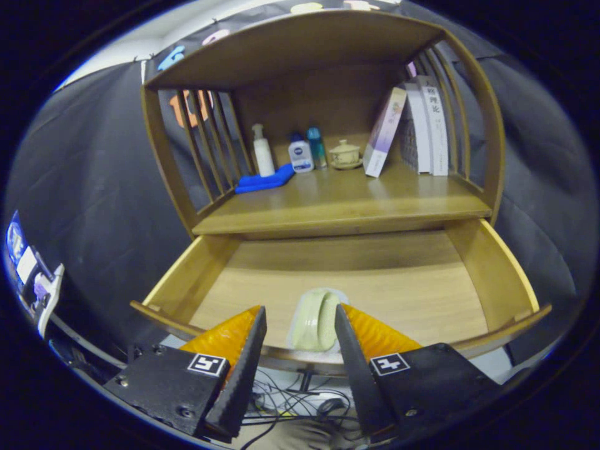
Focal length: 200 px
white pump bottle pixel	<262, 150>
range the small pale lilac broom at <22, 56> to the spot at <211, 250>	small pale lilac broom not found
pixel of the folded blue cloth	<264, 181>
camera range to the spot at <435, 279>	26.4 centimetres
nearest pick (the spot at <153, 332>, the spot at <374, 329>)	the spot at <374, 329>
